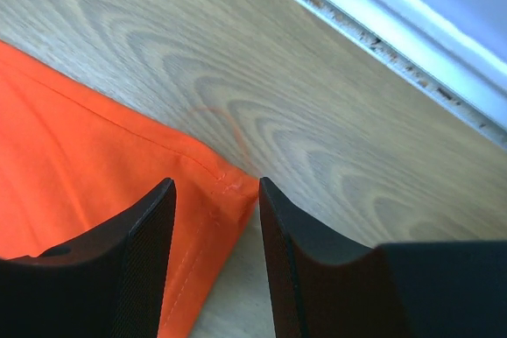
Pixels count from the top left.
Q: gap between jaw tips and the orange-red cloth at [48, 158], in millimetres? No need to be exact. Number only.
A: 86
